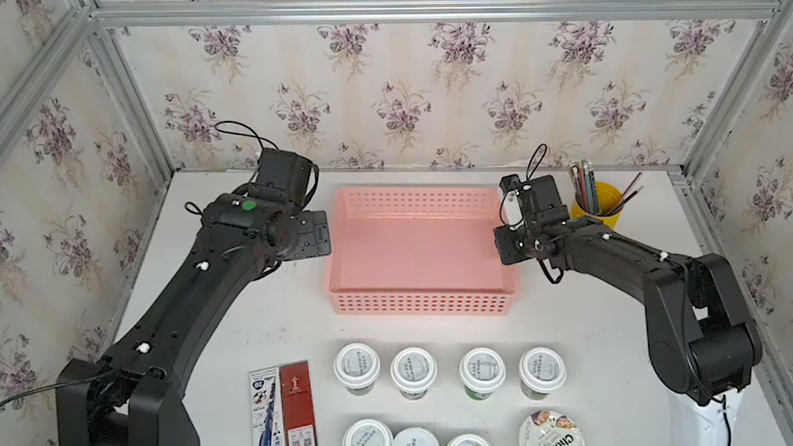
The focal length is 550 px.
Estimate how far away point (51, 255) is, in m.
0.89
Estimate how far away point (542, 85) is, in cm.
112.6
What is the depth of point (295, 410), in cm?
88.1
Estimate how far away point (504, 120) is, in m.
1.19
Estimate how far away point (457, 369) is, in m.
0.86
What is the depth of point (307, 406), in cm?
88.1
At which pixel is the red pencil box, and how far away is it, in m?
(301, 425), 0.860 m
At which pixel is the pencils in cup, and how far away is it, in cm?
(578, 171), 99.4 cm
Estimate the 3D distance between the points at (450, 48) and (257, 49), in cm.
36.8
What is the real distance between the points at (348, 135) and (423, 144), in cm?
16.5
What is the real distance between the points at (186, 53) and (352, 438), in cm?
75.4
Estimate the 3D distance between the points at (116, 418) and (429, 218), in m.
0.74
